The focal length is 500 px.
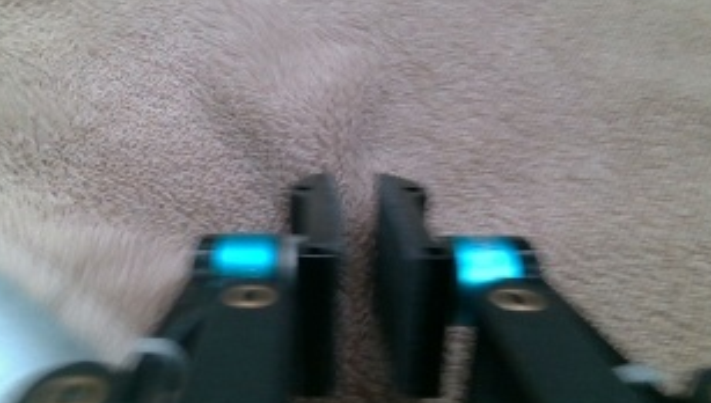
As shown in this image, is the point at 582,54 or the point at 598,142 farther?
the point at 582,54

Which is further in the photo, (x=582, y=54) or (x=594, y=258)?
(x=582, y=54)

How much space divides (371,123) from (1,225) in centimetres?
9.2

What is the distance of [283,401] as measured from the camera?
0.06 m

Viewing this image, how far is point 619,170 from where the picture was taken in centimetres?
14.9

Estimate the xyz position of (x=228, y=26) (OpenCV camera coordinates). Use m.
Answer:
(-0.041, -0.056, 0.157)

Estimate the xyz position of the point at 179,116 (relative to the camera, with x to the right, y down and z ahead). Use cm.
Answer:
(-4.5, -2.2, 12.5)

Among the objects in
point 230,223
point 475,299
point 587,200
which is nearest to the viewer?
point 475,299

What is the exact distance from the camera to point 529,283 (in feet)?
0.26

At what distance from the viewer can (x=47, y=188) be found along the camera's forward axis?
0.10m

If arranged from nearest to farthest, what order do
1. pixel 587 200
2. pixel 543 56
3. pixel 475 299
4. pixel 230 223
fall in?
pixel 475 299
pixel 230 223
pixel 587 200
pixel 543 56

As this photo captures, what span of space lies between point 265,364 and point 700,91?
0.18 m

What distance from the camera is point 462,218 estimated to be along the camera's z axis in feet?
0.41

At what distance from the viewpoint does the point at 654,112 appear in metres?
0.17

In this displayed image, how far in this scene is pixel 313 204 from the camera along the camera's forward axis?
9.4 centimetres

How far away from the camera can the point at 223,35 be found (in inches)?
6.06

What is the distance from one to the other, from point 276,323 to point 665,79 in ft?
0.55

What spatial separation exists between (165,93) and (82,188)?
3.8 centimetres

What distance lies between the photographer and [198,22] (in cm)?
15.6

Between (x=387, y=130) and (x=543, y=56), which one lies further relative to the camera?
(x=543, y=56)

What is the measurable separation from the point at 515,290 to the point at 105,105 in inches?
4.15

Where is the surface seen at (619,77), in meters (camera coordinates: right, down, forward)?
(0.086, -0.041, 0.173)
